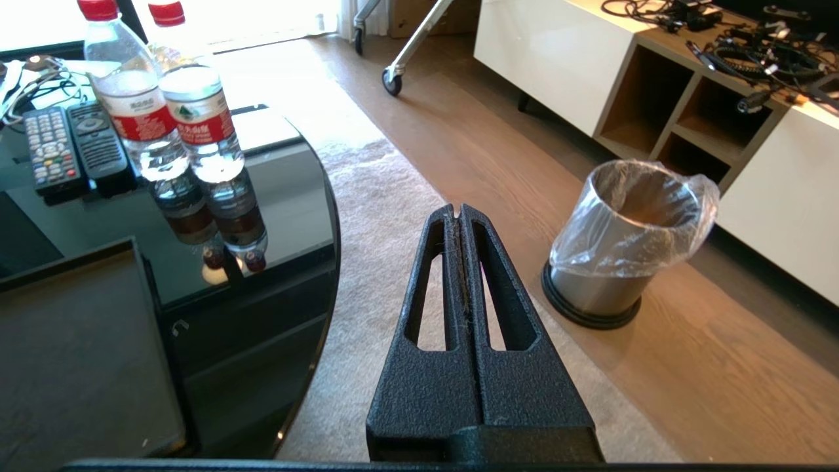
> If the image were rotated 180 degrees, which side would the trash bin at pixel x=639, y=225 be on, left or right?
left
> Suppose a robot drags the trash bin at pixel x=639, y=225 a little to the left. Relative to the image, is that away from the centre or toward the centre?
toward the centre
